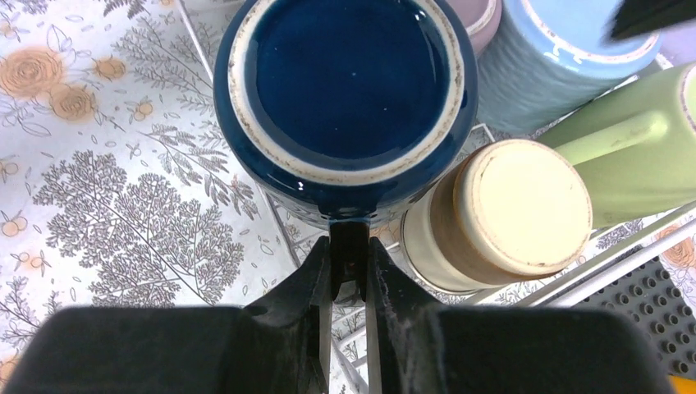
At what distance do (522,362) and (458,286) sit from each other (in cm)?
18.3

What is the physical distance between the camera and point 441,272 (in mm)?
200

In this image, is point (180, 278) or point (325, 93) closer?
point (325, 93)

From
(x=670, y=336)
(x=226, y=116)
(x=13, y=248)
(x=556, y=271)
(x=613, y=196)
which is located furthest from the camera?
(x=670, y=336)

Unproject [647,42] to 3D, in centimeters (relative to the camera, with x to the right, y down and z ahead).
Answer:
(16.4, -8.8, 19.5)

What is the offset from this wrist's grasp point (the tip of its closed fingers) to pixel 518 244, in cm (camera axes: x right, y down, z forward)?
(7.3, 0.0, 0.4)

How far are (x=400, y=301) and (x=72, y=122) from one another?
0.299 meters

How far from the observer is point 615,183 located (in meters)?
0.196

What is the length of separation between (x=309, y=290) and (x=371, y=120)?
0.170ft

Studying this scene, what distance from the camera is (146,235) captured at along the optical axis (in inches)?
9.91

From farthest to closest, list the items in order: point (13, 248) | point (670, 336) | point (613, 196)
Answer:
point (670, 336)
point (13, 248)
point (613, 196)

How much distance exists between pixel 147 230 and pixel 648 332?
0.395 m

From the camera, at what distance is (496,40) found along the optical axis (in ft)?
0.678

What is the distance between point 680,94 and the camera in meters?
0.168

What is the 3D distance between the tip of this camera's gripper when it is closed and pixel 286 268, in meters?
0.125

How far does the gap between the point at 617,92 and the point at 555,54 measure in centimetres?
4.8

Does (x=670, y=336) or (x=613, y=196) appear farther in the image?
(x=670, y=336)

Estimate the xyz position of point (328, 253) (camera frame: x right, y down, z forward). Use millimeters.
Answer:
(-8, 18, 120)

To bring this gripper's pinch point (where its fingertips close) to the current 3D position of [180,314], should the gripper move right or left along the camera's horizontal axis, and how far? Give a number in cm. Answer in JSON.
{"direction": "left", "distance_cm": 1.6}

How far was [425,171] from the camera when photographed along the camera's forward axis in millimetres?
103

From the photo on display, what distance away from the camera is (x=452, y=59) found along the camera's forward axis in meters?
0.104

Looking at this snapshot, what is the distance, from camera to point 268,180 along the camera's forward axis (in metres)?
0.103

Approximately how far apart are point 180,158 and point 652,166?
0.299 meters

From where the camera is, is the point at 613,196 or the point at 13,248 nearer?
the point at 613,196

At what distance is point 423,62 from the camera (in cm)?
10.7

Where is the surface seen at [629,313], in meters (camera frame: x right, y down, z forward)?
(0.225, 0.091, 0.284)

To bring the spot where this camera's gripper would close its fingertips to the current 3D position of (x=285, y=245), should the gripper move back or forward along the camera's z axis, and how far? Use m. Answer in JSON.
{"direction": "forward", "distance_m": 0.116}
